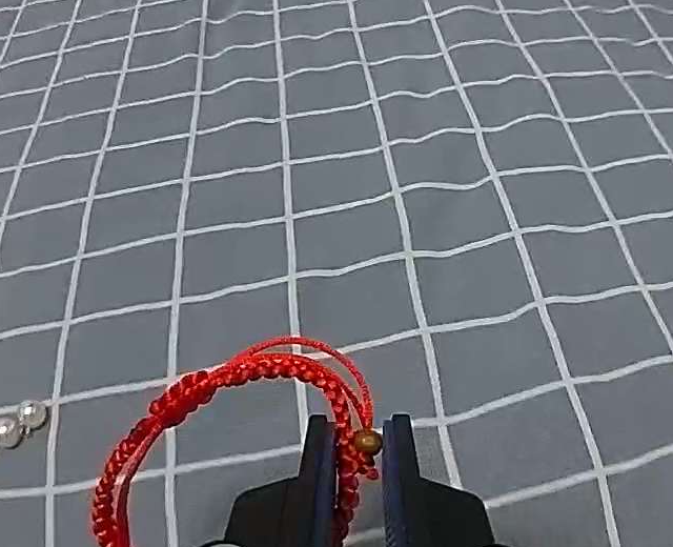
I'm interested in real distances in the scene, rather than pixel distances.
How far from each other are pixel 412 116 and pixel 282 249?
0.351 ft

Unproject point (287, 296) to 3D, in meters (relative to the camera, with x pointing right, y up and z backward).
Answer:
(-0.020, -0.009, -0.259)

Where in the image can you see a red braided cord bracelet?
(202, 425)

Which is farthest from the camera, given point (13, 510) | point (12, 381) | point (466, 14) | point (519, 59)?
point (466, 14)

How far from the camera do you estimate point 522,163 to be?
0.298 meters

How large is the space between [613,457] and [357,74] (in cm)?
24.4

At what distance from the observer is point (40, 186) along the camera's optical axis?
313 mm

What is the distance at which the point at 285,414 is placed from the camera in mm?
226

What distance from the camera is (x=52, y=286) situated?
0.272 meters

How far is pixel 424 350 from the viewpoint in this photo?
0.239 metres

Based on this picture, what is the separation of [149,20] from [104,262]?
20.5 centimetres

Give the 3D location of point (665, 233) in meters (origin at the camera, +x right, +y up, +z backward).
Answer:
(0.147, 0.019, -0.265)

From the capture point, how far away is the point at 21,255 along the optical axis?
285mm

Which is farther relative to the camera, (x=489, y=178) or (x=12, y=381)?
(x=489, y=178)

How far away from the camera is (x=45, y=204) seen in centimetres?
30.5

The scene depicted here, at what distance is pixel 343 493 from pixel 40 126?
311 millimetres

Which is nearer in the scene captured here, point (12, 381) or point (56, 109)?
point (12, 381)

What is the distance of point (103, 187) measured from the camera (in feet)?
1.015
